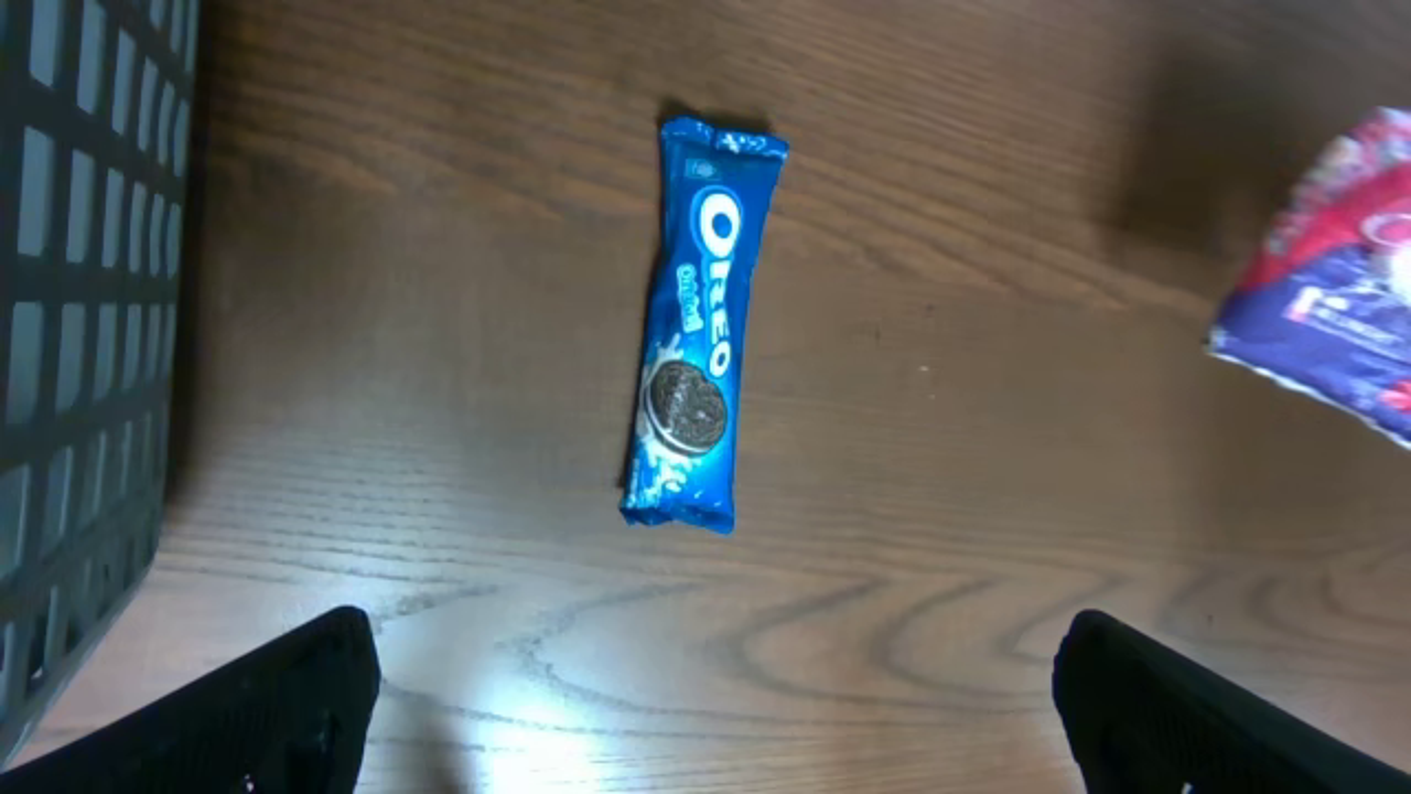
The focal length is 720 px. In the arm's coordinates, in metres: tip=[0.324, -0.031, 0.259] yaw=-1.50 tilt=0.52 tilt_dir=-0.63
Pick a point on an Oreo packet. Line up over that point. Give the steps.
Oreo packet: pixel (722, 164)
Spot straight below the gripper: (517, 430)
Offset right in the image ≈ 0.093 m
Offset up in the image ≈ 0.128 m
Image right, in the arm's axes = (cos(yaw), sin(yaw)) = (cos(-1.50), sin(-1.50)) = (0.071, -0.997)
Image up, in the arm's axes = (-sin(yaw), cos(yaw)) = (0.997, 0.071)
Move = offset right × image right + offset up × image up = 0.093 × (0.071, -0.997) + 0.128 × (0.997, 0.071) = (0.134, -0.084) m
Goal = tip + move = (0.324, -0.031) + (0.134, -0.084) = (0.458, -0.115) m
Length of the move = √(0.134² + (-0.084)²) = 0.158 m
Already lined up (within 0.02 m)? 0.158 ≥ 0.02, so no
